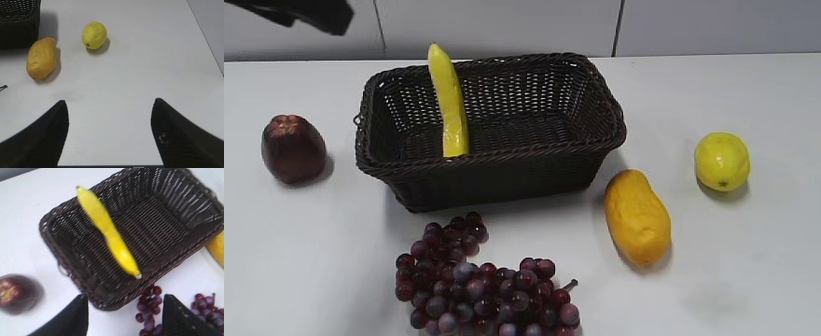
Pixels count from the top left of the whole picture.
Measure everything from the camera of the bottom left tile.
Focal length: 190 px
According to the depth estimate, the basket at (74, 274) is 0.291 meters from the camera.
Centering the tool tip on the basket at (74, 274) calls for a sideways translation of 0.076 meters left.
